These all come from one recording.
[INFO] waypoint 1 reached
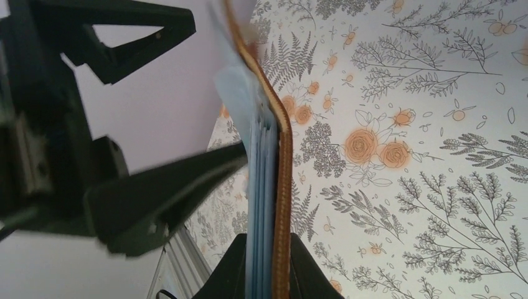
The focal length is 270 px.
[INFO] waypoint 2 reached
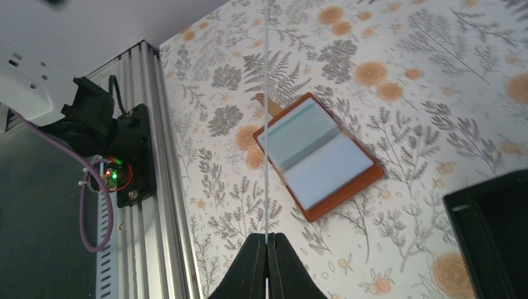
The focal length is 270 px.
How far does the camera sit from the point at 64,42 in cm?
Approx. 58 cm
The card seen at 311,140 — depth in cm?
Approx. 34 cm
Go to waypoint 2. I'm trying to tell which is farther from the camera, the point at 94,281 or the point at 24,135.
The point at 24,135
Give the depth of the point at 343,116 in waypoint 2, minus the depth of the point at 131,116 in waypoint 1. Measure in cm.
-17 cm
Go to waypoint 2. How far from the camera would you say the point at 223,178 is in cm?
Approx. 39 cm
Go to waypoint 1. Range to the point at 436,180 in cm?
Approx. 24 cm
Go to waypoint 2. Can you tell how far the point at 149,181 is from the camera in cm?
Approx. 42 cm
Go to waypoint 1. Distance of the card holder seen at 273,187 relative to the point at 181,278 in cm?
Approx. 61 cm
